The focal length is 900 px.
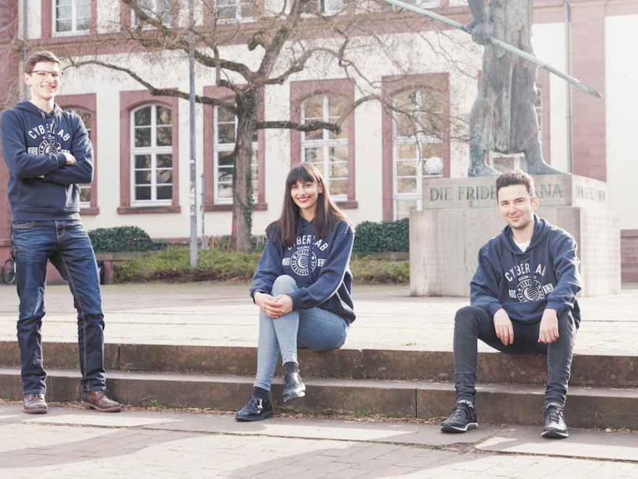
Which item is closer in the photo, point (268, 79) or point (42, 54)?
point (42, 54)

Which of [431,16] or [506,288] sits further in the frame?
[431,16]

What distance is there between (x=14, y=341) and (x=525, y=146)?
724 cm

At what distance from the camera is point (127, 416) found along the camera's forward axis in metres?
5.23

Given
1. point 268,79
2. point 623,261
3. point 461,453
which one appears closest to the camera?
point 461,453

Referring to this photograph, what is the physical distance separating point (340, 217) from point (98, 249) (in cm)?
1858

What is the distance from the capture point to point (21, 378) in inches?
222

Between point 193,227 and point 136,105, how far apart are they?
6515 mm

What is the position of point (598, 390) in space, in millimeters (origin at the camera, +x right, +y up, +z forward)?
(1471, -791, 4774)

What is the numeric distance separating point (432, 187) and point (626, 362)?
712 cm

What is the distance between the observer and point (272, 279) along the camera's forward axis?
5312 mm

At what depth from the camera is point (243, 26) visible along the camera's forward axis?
2123cm

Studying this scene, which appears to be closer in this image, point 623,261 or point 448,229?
point 448,229

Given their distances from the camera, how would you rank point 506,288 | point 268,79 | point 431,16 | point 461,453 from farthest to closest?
1. point 268,79
2. point 431,16
3. point 506,288
4. point 461,453

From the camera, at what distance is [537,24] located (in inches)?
883

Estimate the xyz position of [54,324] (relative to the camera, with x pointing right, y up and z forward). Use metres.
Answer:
(-2.30, -0.74, 7.82)

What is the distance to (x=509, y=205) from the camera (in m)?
4.85

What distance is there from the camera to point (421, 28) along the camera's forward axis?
21712 mm

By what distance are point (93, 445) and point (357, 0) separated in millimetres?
14359

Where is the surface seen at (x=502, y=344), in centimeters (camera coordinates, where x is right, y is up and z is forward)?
(99, -56, 487)

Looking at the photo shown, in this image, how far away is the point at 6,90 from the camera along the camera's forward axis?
21.3m

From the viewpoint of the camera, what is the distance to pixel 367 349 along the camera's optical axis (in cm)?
539

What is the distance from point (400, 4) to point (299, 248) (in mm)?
6662
